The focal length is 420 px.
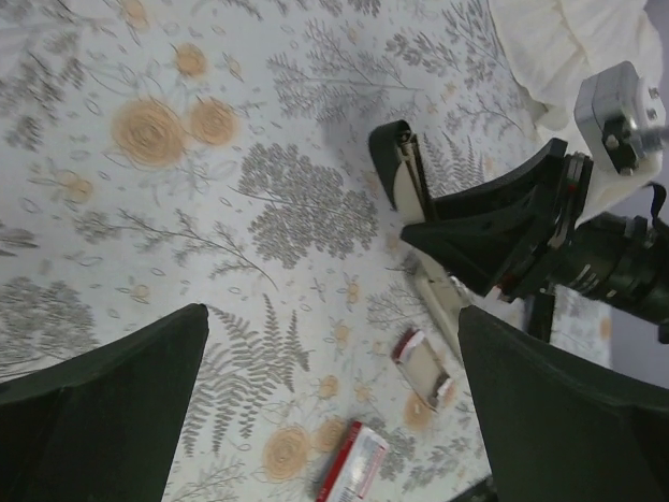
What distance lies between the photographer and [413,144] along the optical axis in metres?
0.290

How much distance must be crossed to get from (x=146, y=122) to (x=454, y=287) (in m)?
0.285

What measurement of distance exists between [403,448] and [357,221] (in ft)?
0.706

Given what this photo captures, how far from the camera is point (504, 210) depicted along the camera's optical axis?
26.6cm

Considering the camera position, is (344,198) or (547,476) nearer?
(547,476)

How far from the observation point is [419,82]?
396 millimetres

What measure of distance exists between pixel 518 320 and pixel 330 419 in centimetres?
29.4

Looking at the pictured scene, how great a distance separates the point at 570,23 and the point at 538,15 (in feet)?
0.152

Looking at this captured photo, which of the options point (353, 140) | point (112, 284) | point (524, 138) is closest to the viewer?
point (112, 284)

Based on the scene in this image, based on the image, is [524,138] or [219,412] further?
[524,138]

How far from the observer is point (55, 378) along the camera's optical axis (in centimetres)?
8.1

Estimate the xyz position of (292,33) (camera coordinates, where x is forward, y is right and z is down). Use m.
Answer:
(0.310, -0.031, -0.160)

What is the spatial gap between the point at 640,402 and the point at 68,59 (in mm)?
279

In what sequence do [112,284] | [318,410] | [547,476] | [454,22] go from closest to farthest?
1. [547,476]
2. [112,284]
3. [318,410]
4. [454,22]

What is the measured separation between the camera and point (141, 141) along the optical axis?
0.246m

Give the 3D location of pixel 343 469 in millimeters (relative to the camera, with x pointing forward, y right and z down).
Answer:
(318, 7, 169)

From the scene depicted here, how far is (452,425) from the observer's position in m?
0.428

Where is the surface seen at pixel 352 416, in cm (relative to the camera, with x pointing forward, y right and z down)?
(34.5, 1.5, 13.8)

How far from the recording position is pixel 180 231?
26.0 cm

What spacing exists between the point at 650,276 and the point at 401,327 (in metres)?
0.194

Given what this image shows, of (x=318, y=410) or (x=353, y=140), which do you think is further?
(x=353, y=140)

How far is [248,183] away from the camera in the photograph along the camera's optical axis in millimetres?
288

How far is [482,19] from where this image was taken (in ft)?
1.515
